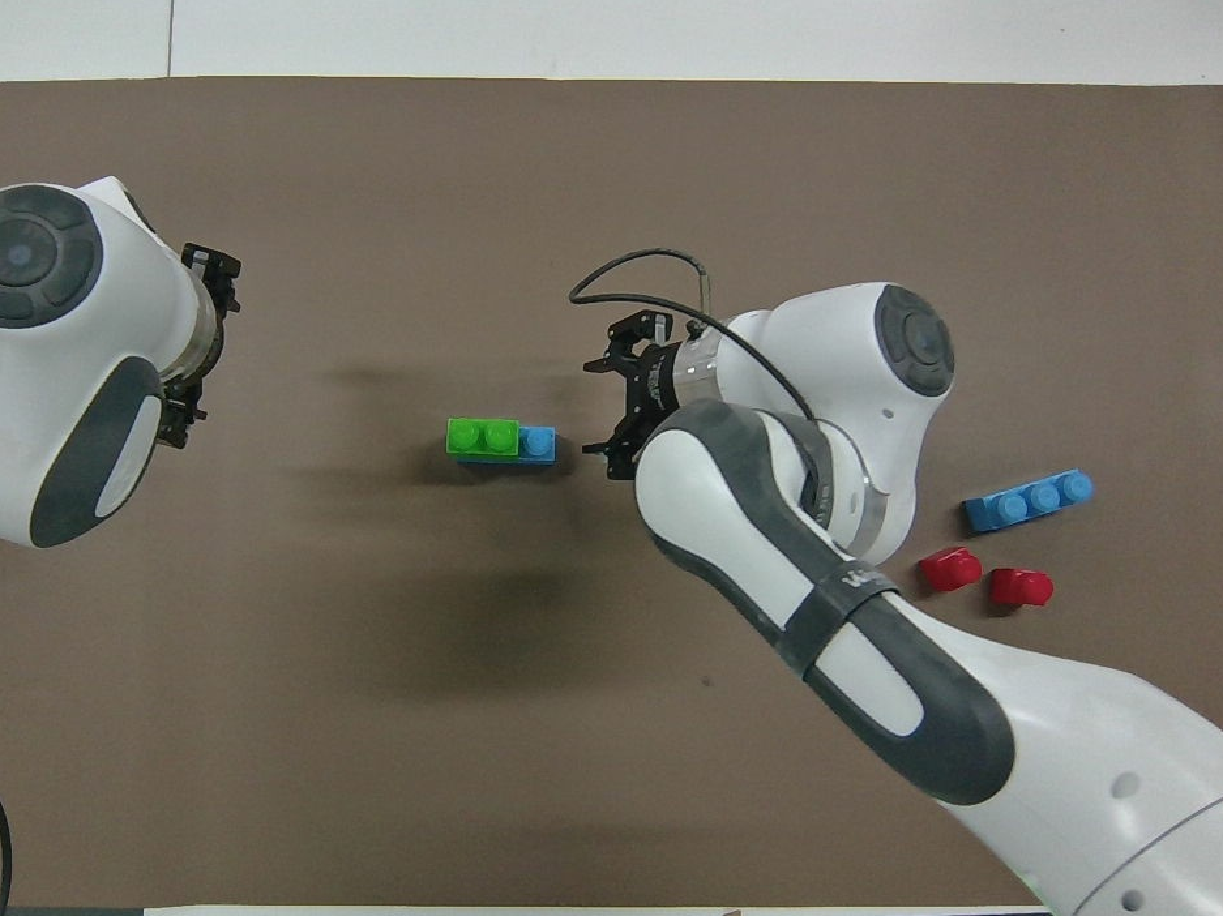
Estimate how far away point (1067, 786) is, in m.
0.369
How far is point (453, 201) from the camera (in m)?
0.886
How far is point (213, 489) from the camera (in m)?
0.852
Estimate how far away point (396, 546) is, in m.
0.848
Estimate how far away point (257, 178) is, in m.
0.889
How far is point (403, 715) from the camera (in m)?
0.834
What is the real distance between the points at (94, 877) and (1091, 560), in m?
0.967
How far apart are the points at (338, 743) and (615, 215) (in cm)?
57.1
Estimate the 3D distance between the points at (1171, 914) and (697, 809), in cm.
51.1
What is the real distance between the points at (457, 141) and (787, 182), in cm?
33.1
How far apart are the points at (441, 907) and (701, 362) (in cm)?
55.2
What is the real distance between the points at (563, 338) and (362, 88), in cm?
32.2
